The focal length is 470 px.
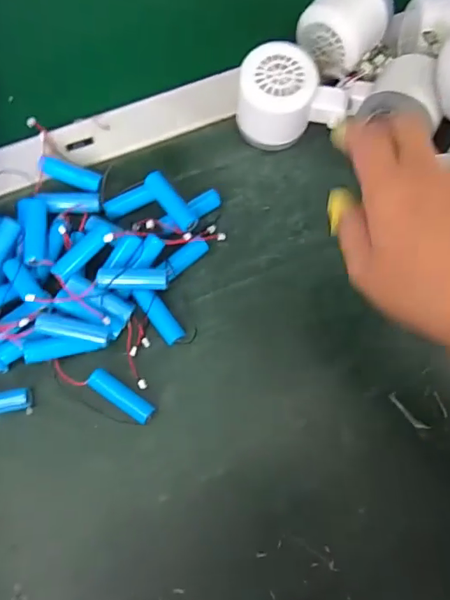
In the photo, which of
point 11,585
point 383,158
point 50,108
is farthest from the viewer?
point 50,108

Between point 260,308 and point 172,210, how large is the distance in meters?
0.098

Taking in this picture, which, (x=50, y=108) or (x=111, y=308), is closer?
(x=111, y=308)

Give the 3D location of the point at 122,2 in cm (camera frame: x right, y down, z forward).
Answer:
(-12.1, -34.9, 59.0)

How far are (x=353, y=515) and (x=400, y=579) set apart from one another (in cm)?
4.7

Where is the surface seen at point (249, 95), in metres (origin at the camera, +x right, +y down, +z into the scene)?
(0.018, -0.150, 0.361)

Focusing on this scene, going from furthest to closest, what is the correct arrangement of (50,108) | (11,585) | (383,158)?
(50,108), (11,585), (383,158)

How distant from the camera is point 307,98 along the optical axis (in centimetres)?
35.9

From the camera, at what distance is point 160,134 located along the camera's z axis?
1.342 ft

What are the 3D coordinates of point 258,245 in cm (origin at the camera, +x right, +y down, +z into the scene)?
(2.6, -4.1, 37.2)

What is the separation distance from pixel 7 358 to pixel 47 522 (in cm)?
11.4

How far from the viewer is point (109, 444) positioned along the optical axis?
1.069ft

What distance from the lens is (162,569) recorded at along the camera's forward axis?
0.969ft

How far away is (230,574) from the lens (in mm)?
293

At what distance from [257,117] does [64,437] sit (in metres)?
0.276

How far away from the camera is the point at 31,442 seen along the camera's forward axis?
325 millimetres

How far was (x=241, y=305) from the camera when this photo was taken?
0.357 metres

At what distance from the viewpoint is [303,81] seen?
35.7cm

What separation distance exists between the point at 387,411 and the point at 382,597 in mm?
119

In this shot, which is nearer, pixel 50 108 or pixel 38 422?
pixel 38 422

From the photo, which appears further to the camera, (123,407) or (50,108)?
(50,108)

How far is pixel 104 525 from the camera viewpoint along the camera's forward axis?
30.8cm
